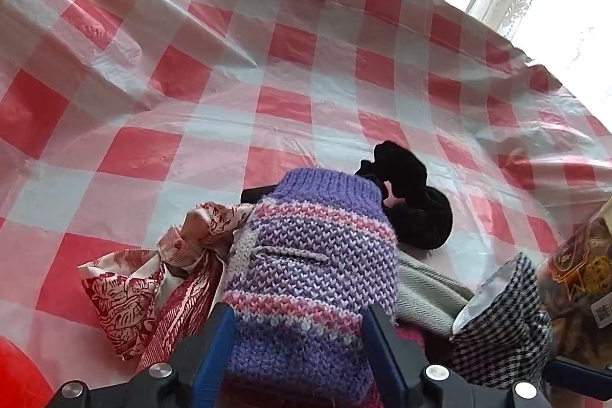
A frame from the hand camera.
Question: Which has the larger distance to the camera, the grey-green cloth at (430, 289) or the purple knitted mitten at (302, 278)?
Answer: Looks like the grey-green cloth.

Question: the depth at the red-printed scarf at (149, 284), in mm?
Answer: Roughly 137 millimeters from the viewpoint.

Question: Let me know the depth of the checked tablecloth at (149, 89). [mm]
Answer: About 249 millimeters.

